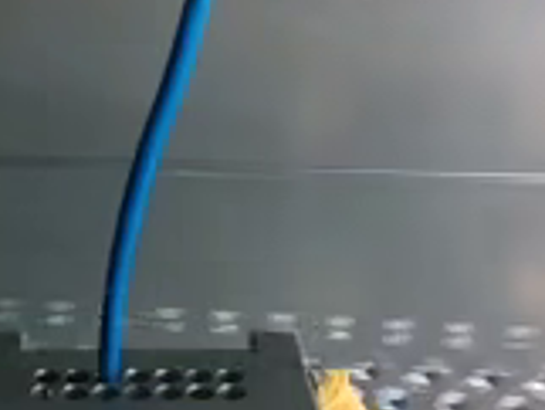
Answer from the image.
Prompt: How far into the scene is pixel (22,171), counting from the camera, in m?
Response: 0.35

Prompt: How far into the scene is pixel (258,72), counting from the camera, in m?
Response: 0.34

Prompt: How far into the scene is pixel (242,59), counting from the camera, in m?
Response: 0.34

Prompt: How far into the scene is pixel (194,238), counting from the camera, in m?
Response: 0.36

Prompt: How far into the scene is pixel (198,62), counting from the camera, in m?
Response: 0.34

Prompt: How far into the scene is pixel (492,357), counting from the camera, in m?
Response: 0.36

